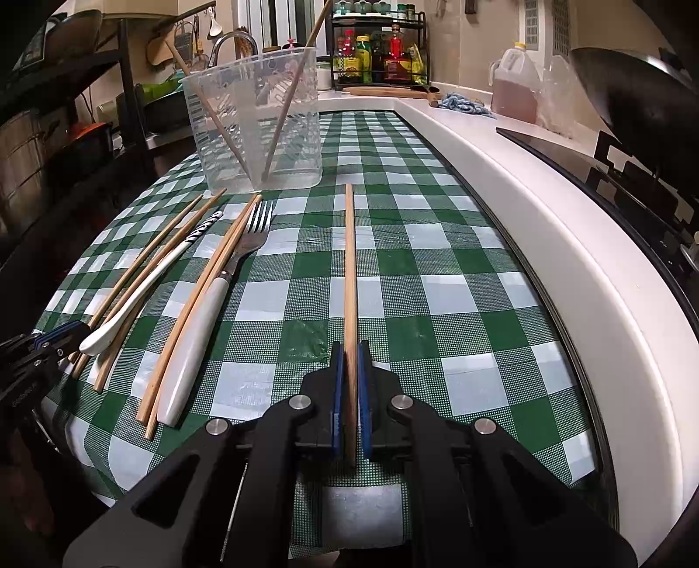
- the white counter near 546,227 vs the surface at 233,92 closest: the white counter near 546,227
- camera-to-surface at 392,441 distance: 68 mm
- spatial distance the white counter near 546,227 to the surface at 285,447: 170 mm
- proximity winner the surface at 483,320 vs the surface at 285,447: the surface at 285,447
